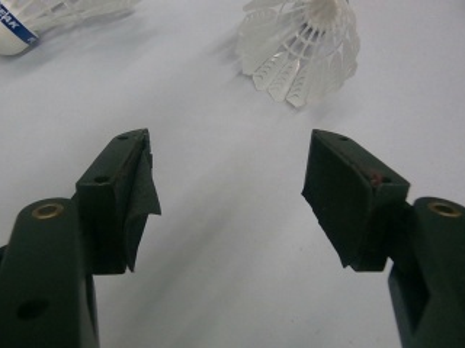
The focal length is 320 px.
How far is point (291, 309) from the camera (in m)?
0.150
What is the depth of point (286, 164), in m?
0.172
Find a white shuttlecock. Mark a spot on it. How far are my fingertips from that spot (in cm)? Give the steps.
Where the fingertips would meet: at (227, 160), depth ≈ 10.8 cm
White shuttlecock: at (298, 47), depth ≈ 19.6 cm
Ahead = object depth - fingertip depth = 19.6 - 10.8 = 8.8 cm
Right of the fingertips ≈ 4.8 cm
Down from the fingertips ≈ -7.5 cm
Distance = sqrt(ahead^2 + right^2 + down^2) = sqrt(8.8^2 + 4.8^2 + (-7.5)^2) = 12.5 cm
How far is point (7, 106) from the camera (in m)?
0.161
